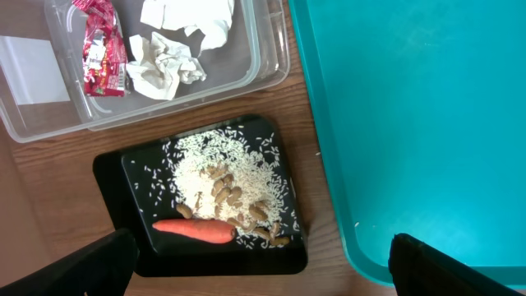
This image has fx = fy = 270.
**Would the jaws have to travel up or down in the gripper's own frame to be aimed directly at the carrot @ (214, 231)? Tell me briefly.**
Go down.

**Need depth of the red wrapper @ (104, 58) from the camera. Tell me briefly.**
The red wrapper @ (104, 58) sits 32.9 cm from the camera.

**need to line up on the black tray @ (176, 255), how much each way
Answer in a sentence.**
Before approaching the black tray @ (176, 255), the arm must first move 13.3 cm left and 25.0 cm down.

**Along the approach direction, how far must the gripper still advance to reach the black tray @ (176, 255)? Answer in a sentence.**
The black tray @ (176, 255) lies ahead of the gripper tips, along the gripper axis, by 22.0 cm.

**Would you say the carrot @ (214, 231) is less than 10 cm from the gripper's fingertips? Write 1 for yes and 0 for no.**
0

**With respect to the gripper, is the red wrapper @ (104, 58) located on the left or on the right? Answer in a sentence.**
To grasp the red wrapper @ (104, 58), the jaws have to slide left.

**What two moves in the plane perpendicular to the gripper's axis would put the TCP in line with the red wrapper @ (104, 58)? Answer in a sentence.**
It's 19.8 cm left and 2.8 cm up in the gripper's frame.

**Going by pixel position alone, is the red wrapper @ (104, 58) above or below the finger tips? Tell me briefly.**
In the picture, the red wrapper @ (104, 58) is above the finger tips.

